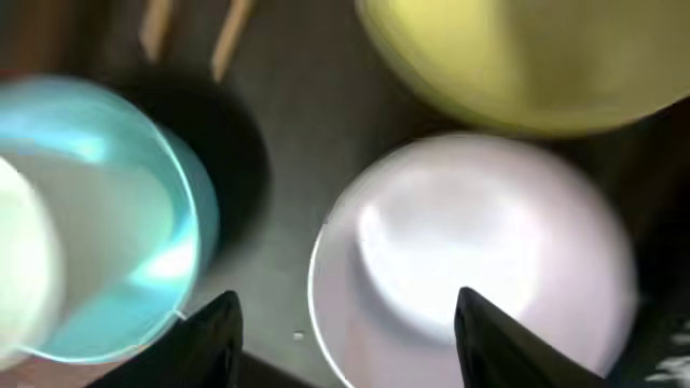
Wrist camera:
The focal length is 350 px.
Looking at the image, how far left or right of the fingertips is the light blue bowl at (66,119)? 123 mm to the left, more or less.
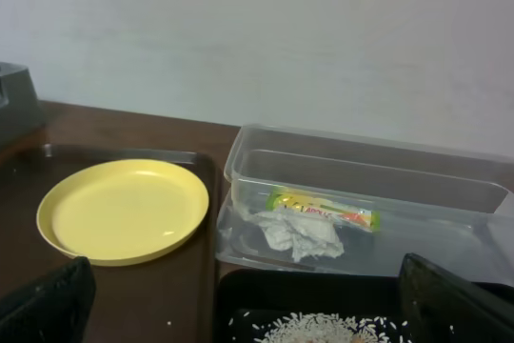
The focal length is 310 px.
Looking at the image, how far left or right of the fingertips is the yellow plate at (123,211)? 141 mm to the left, more or less.
